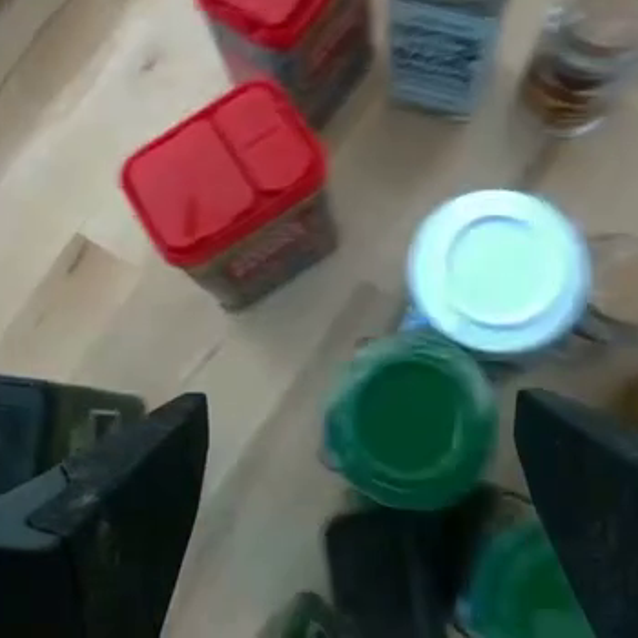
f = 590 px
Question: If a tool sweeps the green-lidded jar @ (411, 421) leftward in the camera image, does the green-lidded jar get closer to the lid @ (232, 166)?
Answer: yes

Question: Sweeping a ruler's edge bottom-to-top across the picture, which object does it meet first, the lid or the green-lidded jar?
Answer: the green-lidded jar

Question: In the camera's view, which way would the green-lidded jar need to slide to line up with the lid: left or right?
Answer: left

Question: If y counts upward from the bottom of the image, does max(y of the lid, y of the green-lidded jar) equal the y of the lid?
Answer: yes

